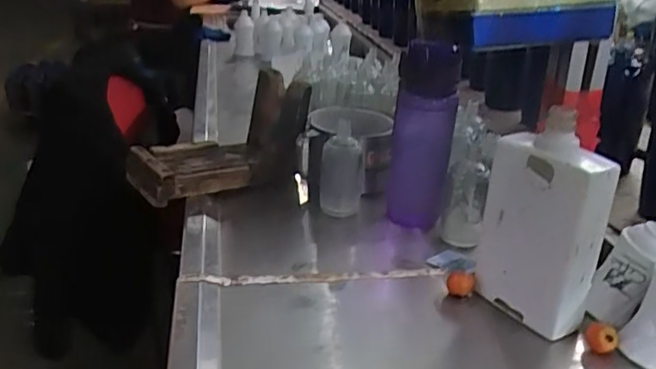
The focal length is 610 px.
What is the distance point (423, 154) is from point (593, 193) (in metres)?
0.276

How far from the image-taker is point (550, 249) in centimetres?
55.8

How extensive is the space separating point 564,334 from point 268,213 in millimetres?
403

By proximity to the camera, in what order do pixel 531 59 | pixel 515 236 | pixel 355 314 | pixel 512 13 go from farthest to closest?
1. pixel 531 59
2. pixel 355 314
3. pixel 515 236
4. pixel 512 13

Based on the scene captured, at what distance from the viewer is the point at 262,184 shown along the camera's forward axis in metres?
0.846

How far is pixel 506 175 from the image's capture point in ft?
1.904

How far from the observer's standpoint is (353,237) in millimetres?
780

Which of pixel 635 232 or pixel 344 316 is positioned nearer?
pixel 635 232

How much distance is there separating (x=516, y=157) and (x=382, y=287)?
206mm

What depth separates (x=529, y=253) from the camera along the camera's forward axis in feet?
1.886

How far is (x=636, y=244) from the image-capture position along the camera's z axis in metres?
0.588

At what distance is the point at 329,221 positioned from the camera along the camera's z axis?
79.7 cm

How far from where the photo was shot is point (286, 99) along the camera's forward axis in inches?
37.01

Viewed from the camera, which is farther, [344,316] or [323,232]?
[323,232]

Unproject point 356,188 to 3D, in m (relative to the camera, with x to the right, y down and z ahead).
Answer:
(0.036, 0.005, 0.775)

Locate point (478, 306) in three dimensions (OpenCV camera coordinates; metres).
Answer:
(0.158, 0.128, 0.633)

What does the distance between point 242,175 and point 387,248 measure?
23.0 centimetres

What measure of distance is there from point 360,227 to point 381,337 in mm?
174

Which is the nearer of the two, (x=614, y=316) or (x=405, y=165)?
(x=614, y=316)

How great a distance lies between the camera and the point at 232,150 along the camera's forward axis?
90.7cm

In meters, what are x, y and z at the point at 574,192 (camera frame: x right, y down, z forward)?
(0.213, 0.007, 0.524)

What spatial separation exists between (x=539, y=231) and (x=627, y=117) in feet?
1.392

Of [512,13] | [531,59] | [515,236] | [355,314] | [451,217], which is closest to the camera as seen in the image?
[512,13]
